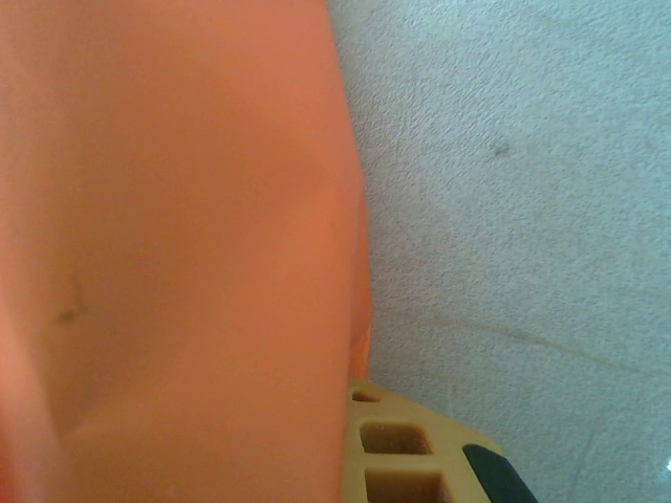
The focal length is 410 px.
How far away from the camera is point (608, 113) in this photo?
0.070m

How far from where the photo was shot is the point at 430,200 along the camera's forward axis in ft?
0.274

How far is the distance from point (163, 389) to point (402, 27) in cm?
7.7

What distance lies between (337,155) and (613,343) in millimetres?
60

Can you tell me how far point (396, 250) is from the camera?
8.8 cm

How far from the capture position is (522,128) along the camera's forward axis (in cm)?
7.5

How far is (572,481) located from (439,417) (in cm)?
3.2

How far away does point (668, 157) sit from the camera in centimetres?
6.7

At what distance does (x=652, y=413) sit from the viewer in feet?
0.237

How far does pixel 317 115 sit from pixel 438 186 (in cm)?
2.8

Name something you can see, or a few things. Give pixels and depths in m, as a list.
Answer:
- sheet (169, 232): 0.054 m

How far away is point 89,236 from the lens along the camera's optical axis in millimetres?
51

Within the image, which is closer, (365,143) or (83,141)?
(83,141)

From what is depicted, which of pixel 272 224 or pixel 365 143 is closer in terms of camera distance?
pixel 272 224

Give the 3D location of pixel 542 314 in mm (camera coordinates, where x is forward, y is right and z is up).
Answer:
(78, 40, -12)

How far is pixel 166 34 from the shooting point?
6.1 cm

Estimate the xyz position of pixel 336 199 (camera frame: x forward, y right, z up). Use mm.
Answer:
(64, 0, 8)
